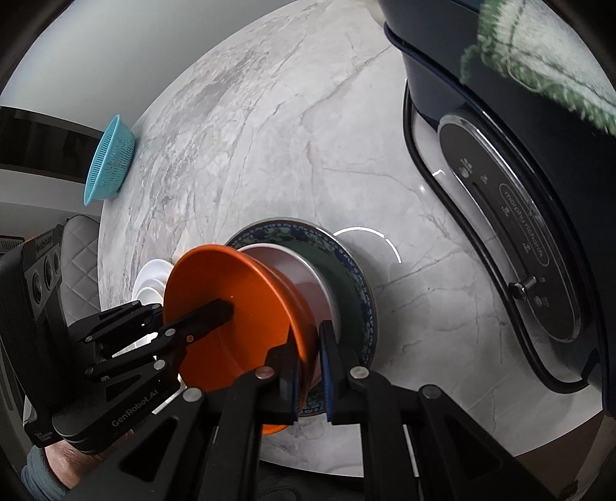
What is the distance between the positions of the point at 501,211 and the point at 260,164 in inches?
9.03

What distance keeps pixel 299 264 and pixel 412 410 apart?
0.335 feet

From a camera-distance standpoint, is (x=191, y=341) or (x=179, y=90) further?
(x=179, y=90)

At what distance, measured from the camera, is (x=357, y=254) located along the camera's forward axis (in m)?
0.191

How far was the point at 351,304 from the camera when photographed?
13.7cm

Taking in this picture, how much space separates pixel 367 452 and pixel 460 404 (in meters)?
0.163

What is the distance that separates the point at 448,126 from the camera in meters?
0.100

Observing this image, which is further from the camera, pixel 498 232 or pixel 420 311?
pixel 420 311

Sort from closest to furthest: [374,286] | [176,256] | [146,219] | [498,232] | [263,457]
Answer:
[498,232], [374,286], [263,457], [176,256], [146,219]

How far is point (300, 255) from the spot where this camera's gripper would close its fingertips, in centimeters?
4.6

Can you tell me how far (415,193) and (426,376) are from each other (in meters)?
0.149

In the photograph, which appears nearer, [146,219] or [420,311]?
[420,311]

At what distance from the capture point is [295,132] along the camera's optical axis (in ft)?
0.727

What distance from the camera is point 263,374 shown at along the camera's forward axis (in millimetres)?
78

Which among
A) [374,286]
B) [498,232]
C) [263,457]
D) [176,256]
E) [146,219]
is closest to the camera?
[498,232]

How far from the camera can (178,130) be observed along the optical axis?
33.2 centimetres

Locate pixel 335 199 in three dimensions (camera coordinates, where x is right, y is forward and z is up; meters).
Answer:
(0.024, 0.200, 0.059)

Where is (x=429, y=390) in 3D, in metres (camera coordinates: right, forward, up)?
(0.042, 0.066, -0.043)

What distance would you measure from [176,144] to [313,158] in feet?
0.943

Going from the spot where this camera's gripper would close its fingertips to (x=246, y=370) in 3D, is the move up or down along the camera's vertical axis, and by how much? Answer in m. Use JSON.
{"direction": "down", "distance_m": 0.037}

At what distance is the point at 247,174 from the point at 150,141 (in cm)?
36.9

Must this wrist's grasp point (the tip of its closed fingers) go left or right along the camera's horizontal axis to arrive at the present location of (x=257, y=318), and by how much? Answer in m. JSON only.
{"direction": "left", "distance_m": 0.035}

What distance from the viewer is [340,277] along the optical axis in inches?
5.54

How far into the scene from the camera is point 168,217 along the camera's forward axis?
314mm

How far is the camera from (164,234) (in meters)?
0.316

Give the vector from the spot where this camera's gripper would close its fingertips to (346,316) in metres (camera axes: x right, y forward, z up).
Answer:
(0.022, 0.009, 0.007)

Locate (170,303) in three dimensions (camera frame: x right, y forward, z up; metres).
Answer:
(-0.094, 0.140, -0.024)
